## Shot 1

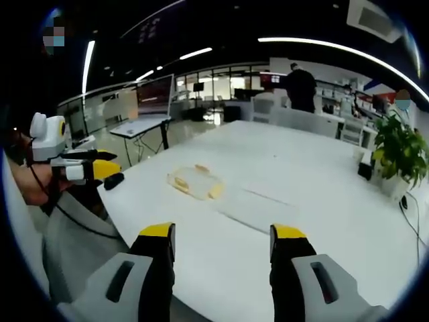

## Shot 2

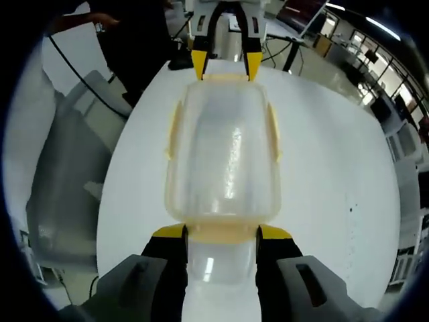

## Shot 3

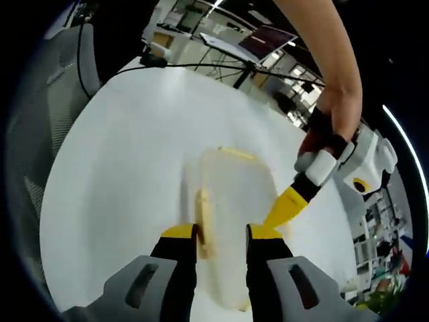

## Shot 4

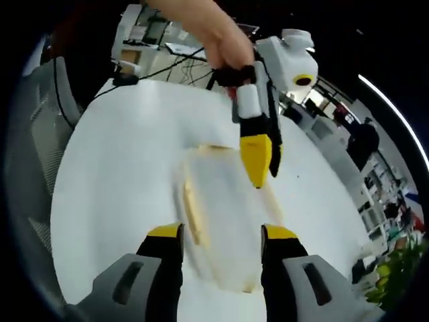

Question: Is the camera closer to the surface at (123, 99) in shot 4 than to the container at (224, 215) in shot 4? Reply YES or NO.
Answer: NO

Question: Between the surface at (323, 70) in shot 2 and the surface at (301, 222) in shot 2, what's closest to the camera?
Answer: The surface at (301, 222) in shot 2 is closer to the camera.

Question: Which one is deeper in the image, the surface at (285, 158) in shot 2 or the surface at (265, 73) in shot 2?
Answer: The surface at (265, 73) in shot 2 is farther.

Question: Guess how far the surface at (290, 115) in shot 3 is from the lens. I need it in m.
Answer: 4.01 metres or so.

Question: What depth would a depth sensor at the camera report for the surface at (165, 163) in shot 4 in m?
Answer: Roughly 0.23 metres from the viewpoint.

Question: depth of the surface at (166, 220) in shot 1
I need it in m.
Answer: The depth is 0.31 metres.

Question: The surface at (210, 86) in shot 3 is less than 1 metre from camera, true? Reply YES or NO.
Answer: YES

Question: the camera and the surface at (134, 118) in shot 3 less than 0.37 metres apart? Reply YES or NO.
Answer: YES

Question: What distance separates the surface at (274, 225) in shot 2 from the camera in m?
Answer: Maybe 0.22 metres.

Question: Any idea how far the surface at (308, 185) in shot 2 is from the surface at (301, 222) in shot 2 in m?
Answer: Around 0.08 metres.

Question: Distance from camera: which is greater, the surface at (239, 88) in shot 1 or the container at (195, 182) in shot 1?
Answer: The farther one is the surface at (239, 88) in shot 1.

